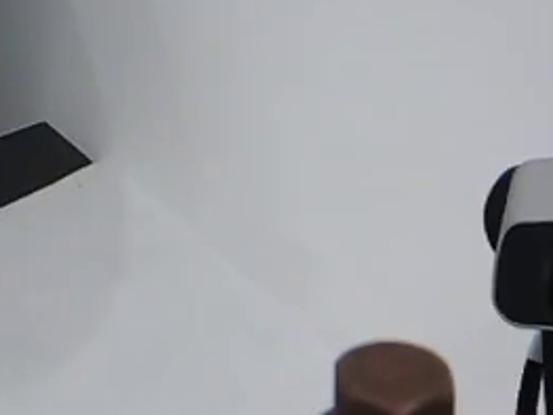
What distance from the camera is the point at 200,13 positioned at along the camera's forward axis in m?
0.64

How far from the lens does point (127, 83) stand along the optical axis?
2.225 feet

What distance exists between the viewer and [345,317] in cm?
64.1

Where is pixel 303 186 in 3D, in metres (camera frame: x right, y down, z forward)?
(0.017, -0.013, 0.635)

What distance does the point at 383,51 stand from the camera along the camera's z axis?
1.919 feet

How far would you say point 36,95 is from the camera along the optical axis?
71.7 cm

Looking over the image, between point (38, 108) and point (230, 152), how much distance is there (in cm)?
14.8

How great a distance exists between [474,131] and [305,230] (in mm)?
129

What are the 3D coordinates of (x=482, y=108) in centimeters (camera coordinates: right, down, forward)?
(11.3, -5.4, 56.4)

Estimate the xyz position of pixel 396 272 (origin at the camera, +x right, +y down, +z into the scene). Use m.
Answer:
(0.072, 0.039, 0.617)

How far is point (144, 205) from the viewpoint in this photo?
2.369ft

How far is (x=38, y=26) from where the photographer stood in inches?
27.48

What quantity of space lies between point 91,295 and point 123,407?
0.09 meters

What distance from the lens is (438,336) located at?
61.1 centimetres

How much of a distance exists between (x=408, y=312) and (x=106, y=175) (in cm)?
24.4

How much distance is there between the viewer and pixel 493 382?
59.7cm

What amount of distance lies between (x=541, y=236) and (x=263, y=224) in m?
0.48

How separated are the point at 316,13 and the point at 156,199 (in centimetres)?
17.3
